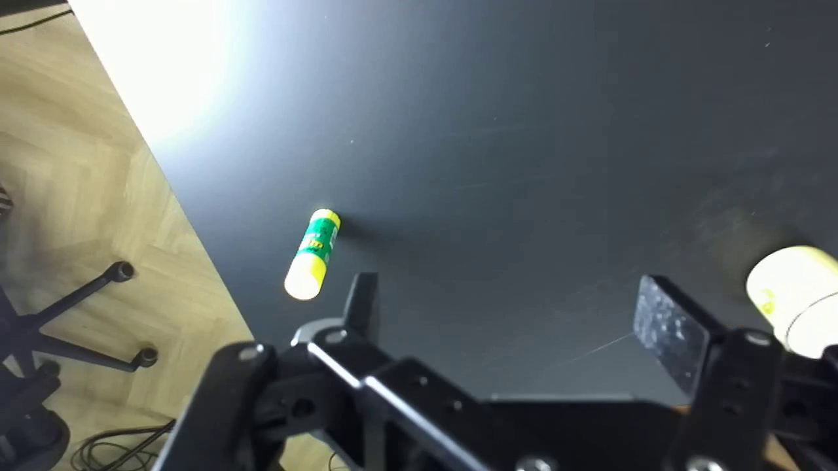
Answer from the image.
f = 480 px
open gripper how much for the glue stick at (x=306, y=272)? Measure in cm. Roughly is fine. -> 3cm
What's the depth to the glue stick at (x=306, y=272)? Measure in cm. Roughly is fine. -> 42cm
